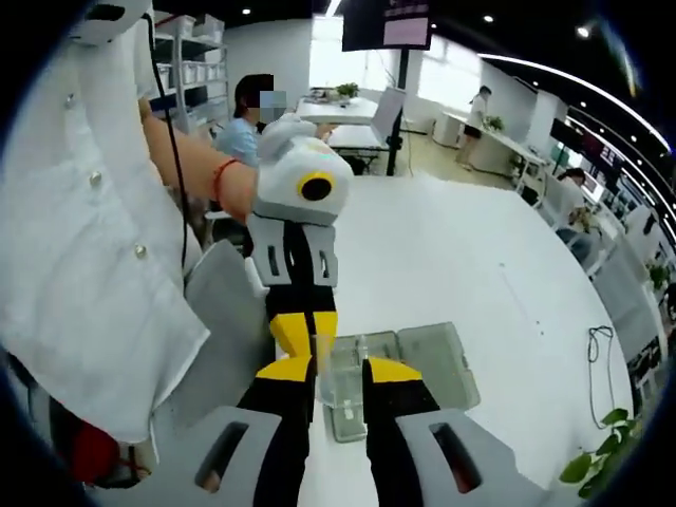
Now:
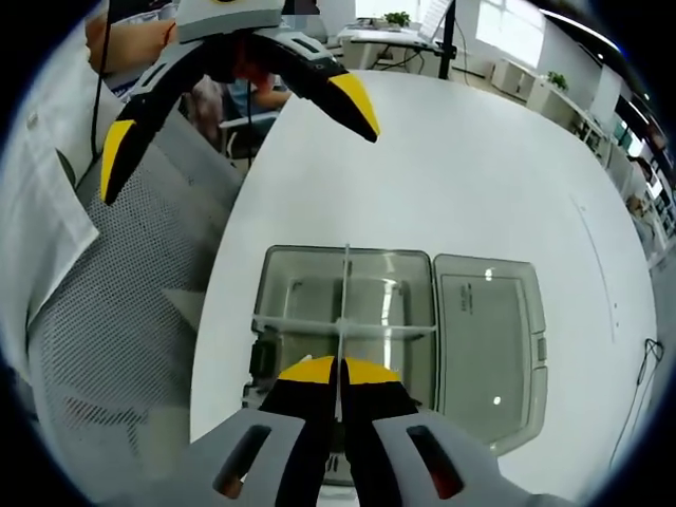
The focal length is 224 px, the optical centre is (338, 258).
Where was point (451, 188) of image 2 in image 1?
[403, 286]
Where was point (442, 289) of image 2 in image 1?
[403, 346]
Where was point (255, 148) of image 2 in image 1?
[234, 234]
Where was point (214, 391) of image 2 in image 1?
hidden
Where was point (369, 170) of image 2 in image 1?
[354, 282]
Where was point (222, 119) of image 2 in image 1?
[207, 210]
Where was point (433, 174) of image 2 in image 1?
[391, 279]
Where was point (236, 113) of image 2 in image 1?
[218, 204]
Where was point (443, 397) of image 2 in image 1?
hidden
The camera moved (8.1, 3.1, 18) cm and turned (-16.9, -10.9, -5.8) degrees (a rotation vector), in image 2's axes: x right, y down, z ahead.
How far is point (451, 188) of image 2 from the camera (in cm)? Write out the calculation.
In image 1: (403, 286)
Lens distortion: too large to triangulate
Depth by eye ≈ 23.5 cm
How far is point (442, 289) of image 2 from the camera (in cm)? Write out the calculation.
In image 1: (403, 346)
Lens distortion: too large to triangulate
Depth by eye ≈ 15.0 cm
